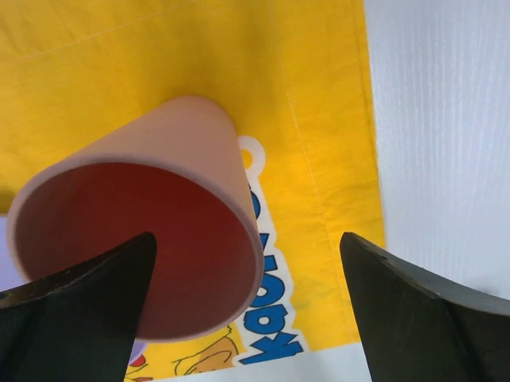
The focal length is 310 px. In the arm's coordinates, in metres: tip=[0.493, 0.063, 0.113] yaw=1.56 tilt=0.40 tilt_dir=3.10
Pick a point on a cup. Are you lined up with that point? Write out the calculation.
Cup: pixel (170, 158)
Going straight down, the gripper lands at: (247, 235)
Offset right in the image ≈ -0.023 m
Offset up in the image ≈ 0.053 m
Image right, in the arm's axes = (cos(yaw), sin(yaw)) = (cos(1.56), sin(1.56)) = (0.011, 1.000)
Image up, in the arm's axes = (-sin(yaw), cos(yaw)) = (-1.000, 0.011)
Move = offset right × image right + offset up × image up = -0.023 × (0.011, 1.000) + 0.053 × (-1.000, 0.011) = (-0.053, -0.022) m
New position = tip + move = (0.493, 0.063) + (-0.053, -0.022) = (0.440, 0.041) m
Distance to move = √((-0.053)² + (-0.022)²) = 0.057 m
Lined up (within 0.02 m)? 0.057 ≥ 0.02, so no
